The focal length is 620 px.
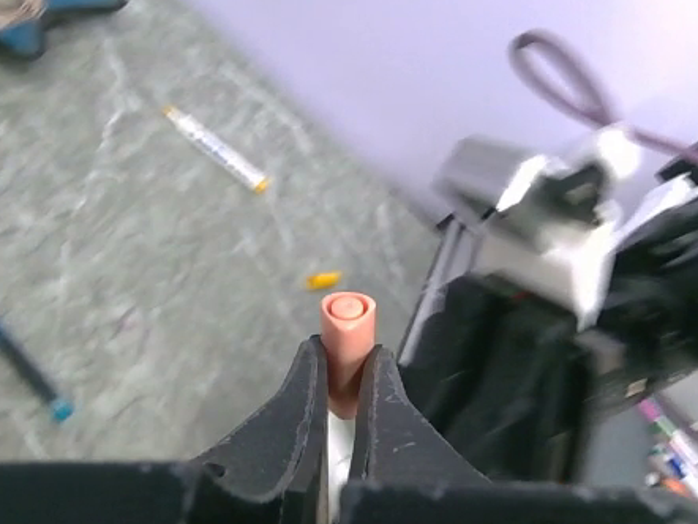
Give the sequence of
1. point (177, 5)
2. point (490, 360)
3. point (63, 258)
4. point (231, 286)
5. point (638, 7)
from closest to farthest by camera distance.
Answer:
point (490, 360)
point (63, 258)
point (231, 286)
point (638, 7)
point (177, 5)

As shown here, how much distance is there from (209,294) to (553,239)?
1.021 ft

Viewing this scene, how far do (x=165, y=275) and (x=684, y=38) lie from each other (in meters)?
0.533

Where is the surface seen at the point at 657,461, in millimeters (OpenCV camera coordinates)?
(384, 248, 737)

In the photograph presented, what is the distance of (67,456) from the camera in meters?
0.357

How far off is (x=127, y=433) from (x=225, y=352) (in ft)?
0.320

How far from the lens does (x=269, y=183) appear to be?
0.602 meters

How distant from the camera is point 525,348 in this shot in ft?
0.749

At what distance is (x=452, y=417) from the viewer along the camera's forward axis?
0.258 metres

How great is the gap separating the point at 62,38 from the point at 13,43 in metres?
0.087

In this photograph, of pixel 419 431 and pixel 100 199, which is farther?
pixel 100 199

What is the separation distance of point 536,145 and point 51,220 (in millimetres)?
504

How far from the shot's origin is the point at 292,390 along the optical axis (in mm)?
109

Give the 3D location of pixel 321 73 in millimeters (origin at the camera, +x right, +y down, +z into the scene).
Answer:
(-31, -220, 732)

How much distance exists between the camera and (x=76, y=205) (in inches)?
18.00

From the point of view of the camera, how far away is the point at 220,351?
460 millimetres

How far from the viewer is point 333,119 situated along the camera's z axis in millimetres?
759

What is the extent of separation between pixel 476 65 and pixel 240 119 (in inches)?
10.17

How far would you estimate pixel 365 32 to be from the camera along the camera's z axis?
0.689m

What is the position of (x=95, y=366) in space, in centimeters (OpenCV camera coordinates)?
(-16.0, 6.7, 39.7)

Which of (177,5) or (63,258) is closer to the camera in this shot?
(63,258)

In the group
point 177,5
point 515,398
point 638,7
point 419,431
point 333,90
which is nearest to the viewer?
point 419,431

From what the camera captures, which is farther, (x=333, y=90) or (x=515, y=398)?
(x=333, y=90)
